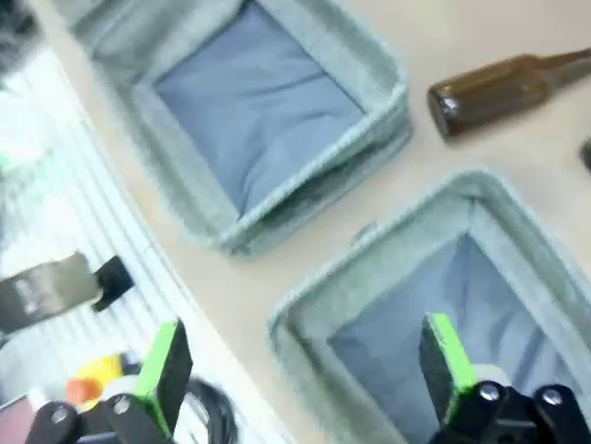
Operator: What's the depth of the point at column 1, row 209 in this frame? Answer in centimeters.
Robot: ~68.6 centimeters
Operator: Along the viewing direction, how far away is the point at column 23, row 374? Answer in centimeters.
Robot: ~61.9 centimeters
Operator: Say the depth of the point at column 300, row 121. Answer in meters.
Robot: ~0.426 meters
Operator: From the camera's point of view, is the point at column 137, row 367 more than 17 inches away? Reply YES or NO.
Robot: YES
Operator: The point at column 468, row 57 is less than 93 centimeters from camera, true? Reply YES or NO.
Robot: YES
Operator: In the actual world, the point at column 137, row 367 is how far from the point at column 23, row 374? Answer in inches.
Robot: ~10.2 inches
